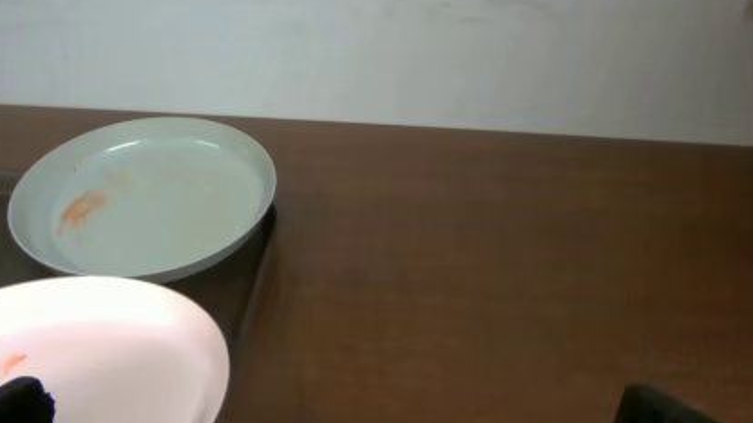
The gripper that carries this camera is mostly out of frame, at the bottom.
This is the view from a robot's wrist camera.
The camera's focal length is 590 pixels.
**Question:** Along the approach direction, how far is the plate at x=140, y=203 past the fingertips?
**Answer:** 33.8 cm.

**Question:** side-to-side offset of the plate at x=140, y=203 from fingertips
**Answer:** 14.9 cm to the left.

